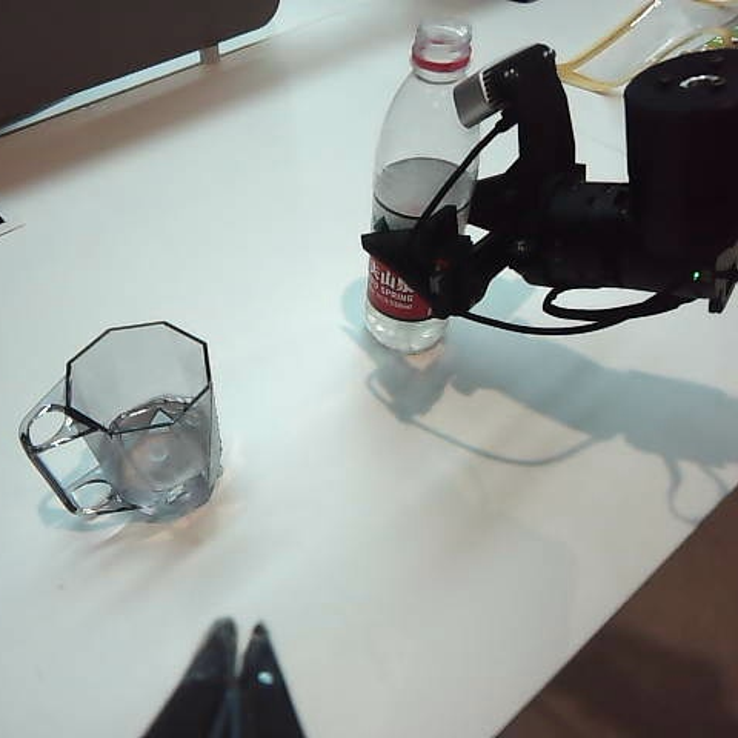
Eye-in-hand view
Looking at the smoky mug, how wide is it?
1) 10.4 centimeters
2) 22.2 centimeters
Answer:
1
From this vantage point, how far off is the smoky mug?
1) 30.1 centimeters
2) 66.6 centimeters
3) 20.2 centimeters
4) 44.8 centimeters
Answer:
4
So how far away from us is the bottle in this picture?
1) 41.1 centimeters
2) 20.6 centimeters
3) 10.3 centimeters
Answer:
1
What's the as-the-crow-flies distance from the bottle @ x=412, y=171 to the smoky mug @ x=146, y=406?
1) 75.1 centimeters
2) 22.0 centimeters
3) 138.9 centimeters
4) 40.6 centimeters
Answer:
2
